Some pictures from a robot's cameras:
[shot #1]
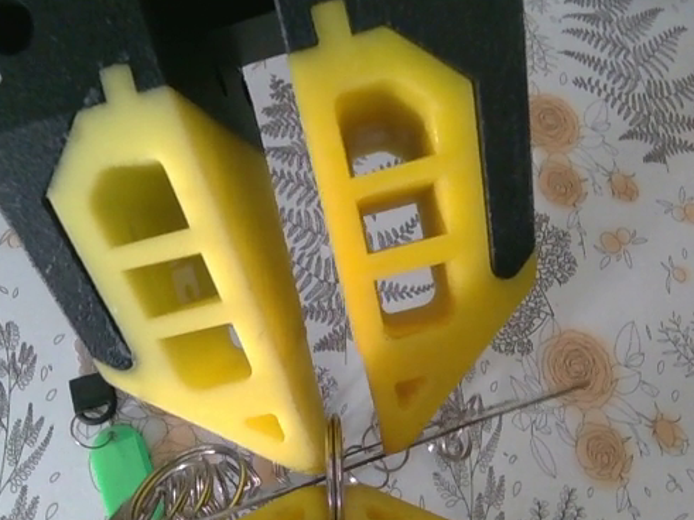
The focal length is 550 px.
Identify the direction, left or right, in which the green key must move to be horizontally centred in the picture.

Right.

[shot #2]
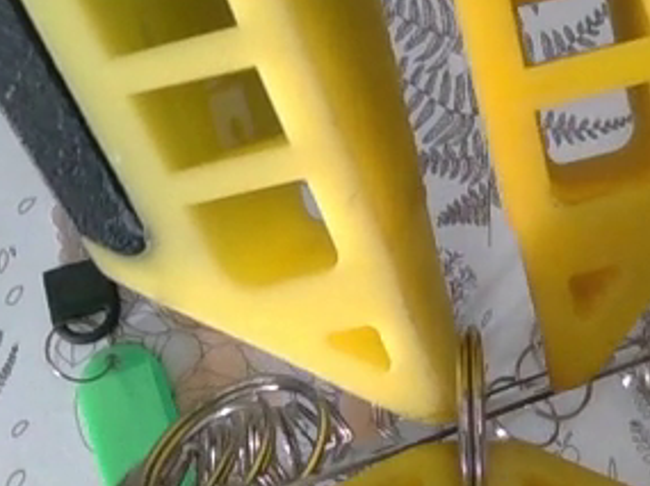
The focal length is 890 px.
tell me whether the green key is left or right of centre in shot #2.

Left.

